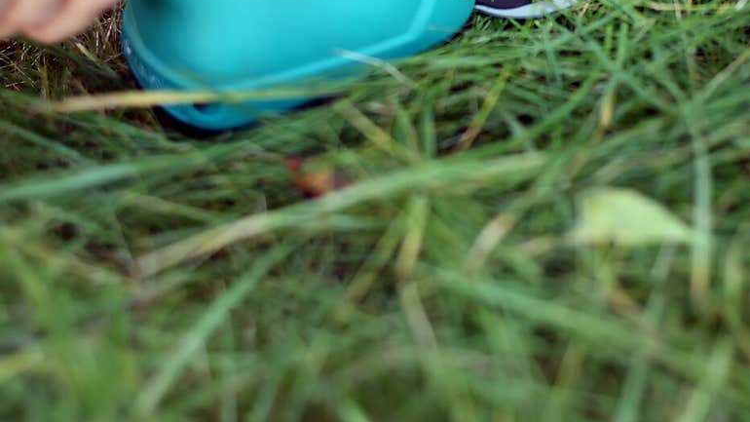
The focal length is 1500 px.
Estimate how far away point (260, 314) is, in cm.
56.9
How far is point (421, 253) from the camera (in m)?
0.569
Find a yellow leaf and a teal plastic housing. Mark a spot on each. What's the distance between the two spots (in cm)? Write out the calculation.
Yellow leaf: pixel (626, 220), depth ≈ 54.1 cm
Teal plastic housing: pixel (282, 20), depth ≈ 61.0 cm
Gap in the image plane ≈ 15.1 cm
Depth gap = 61.0 − 54.1 = 6.9 cm
Straight-line distance = √(gap in the image plane² + depth gap²) = √(15.1² + 6.9²) = 16.6 cm
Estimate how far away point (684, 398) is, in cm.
52.2
